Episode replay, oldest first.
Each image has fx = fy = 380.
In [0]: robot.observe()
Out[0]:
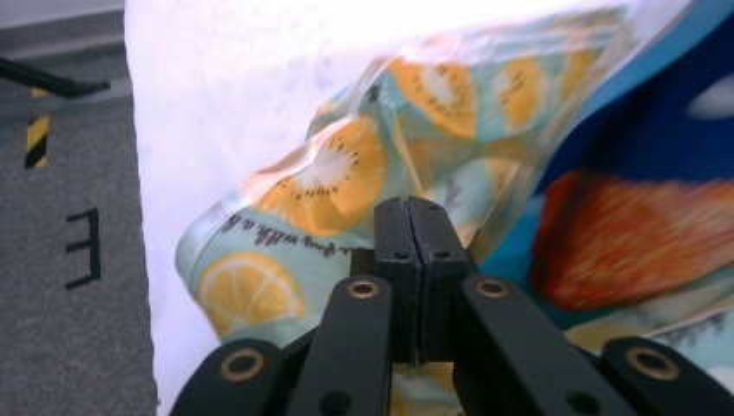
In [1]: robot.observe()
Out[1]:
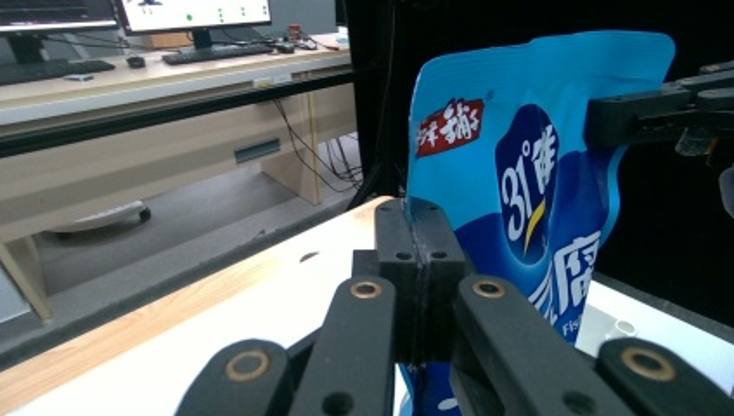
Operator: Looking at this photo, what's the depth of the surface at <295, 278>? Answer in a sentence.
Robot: That's 0.562 m.
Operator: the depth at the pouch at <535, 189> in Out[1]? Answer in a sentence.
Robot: That's 0.166 m.
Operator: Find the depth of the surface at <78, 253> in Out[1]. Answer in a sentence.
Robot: The camera is 1.596 m from the surface at <78, 253> in Out[1].
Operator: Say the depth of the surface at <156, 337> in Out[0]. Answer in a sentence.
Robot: Its depth is about 0.161 m.
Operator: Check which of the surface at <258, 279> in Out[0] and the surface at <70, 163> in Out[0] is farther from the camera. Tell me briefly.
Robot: Looks like the surface at <70, 163> in Out[0].
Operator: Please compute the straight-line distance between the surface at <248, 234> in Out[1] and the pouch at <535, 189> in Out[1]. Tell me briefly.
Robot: Estimated: 1.658 m.
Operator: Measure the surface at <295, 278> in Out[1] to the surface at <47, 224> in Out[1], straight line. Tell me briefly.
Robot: Around 1.140 m, point to point.
